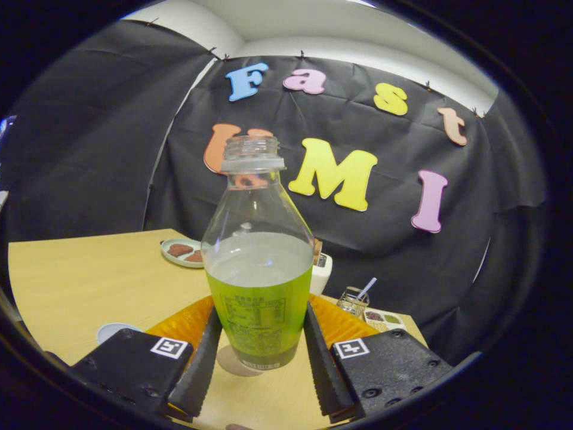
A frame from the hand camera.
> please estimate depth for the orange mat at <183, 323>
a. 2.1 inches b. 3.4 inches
b
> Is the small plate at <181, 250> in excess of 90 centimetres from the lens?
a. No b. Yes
a
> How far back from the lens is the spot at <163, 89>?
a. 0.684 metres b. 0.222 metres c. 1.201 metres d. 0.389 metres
a
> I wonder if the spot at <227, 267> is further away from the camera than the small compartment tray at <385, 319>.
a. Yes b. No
b
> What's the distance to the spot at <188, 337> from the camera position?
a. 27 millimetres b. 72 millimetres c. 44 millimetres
b
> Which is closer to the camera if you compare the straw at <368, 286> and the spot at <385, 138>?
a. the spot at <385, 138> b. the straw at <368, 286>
b
